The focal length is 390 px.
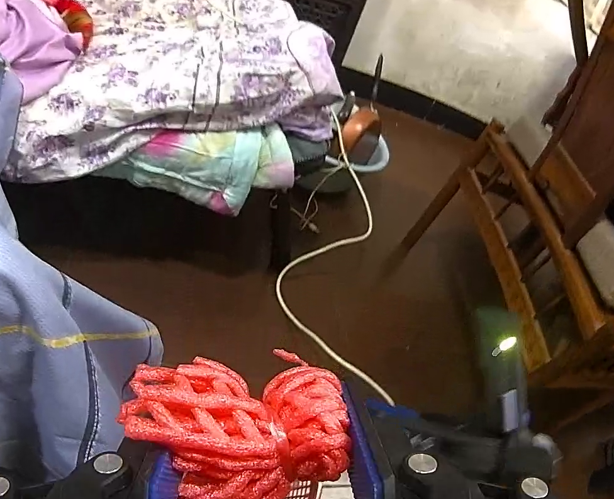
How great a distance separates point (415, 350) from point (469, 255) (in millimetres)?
466

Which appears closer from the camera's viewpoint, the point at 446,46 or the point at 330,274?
the point at 330,274

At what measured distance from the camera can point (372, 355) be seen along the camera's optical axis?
78.8 cm

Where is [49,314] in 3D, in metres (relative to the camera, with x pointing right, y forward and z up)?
(-0.135, 0.170, -0.032)

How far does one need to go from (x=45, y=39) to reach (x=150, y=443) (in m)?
0.691

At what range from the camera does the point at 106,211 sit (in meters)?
0.786

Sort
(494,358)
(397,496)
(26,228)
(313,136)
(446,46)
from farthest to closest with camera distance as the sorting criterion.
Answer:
(446,46)
(26,228)
(313,136)
(494,358)
(397,496)

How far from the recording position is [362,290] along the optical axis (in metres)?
0.895

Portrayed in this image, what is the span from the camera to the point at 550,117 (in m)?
0.721

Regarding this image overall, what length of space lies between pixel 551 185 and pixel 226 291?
0.669 m

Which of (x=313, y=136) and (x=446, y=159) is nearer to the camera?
(x=313, y=136)

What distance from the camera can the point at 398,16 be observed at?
4.434ft

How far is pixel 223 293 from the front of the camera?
764mm

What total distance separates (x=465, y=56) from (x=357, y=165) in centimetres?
99.7

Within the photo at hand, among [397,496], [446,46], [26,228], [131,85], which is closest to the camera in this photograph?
[397,496]

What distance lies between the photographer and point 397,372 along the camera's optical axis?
0.781 metres

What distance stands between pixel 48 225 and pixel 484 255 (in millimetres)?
1240

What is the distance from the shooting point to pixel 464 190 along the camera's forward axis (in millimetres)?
855

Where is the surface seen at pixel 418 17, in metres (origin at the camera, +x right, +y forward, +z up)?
(0.481, 1.356, 0.965)

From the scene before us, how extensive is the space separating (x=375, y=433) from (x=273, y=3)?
102.9cm

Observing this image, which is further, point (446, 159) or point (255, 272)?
point (446, 159)

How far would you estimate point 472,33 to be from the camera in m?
1.397

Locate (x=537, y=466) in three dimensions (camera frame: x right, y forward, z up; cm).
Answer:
(13.3, 16.2, -11.4)
